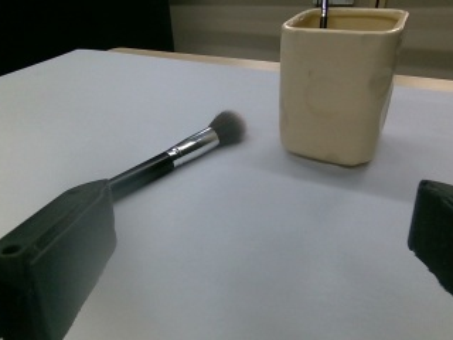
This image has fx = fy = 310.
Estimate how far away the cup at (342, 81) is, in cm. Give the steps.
Real span ~ 8.1 cm
Opposite edges: (280, 67), (391, 92)
Span in pixels = sqrt((391 - 280)**2 + (92 - 67)**2) = 114 px
Distance from the camera = focal length * real span / span in pixels = 310 * 8.1 / 114 = 22.0 cm
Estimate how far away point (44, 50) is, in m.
1.072
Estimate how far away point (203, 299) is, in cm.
17.1
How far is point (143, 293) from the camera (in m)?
0.177
